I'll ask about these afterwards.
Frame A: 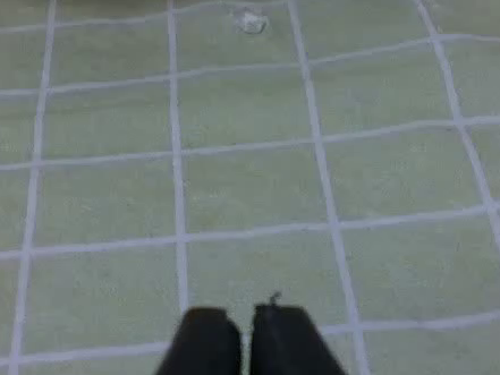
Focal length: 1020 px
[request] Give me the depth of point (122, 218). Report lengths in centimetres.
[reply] about 32.1 centimetres
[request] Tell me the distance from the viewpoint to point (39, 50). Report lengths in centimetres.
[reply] about 38.5 centimetres
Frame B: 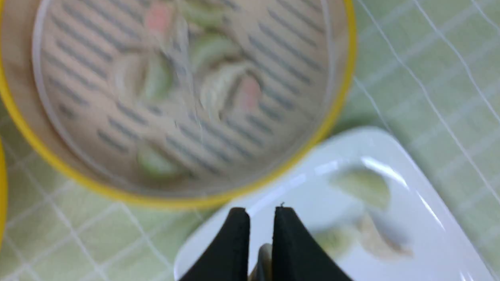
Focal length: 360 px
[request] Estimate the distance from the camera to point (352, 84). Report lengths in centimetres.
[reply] about 32.0 centimetres
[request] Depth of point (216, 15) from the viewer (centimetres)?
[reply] about 28.4 centimetres
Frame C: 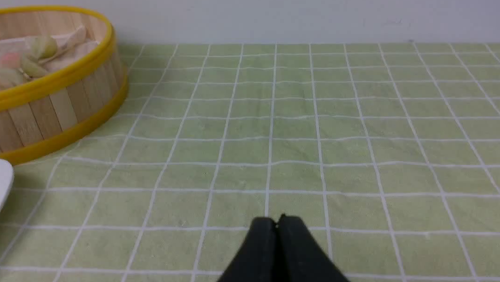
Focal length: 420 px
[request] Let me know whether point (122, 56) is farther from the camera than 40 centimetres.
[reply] yes
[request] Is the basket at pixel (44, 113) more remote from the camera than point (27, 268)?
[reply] yes
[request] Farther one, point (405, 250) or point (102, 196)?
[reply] point (102, 196)
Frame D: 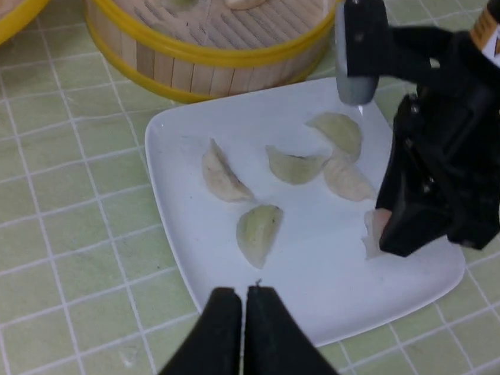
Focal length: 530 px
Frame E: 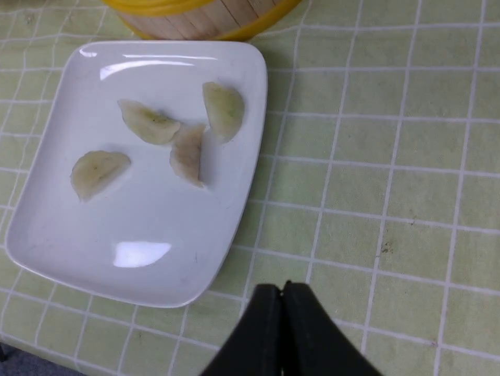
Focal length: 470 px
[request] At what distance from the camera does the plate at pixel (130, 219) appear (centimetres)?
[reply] about 42.7 centimetres
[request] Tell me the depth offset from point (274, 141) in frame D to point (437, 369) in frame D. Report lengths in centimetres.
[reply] about -7.0 centimetres
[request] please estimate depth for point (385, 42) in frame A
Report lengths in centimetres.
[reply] about 37.7 centimetres
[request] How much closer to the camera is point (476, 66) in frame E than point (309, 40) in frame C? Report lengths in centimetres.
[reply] 25.3 centimetres
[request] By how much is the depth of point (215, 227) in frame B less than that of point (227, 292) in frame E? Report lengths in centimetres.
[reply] 6.4 centimetres
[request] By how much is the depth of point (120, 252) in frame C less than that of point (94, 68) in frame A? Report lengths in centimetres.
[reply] 7.0 centimetres
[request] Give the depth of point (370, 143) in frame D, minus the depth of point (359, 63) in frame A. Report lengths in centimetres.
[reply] 13.7 centimetres
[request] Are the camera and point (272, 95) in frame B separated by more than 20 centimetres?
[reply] yes
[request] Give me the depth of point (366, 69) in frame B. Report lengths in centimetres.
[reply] about 32.3 centimetres
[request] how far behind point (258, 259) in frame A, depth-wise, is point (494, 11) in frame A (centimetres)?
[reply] about 8.1 centimetres
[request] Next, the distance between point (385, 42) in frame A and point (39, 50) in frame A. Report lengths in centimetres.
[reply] about 13.0 centimetres
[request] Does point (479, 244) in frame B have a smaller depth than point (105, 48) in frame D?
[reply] yes
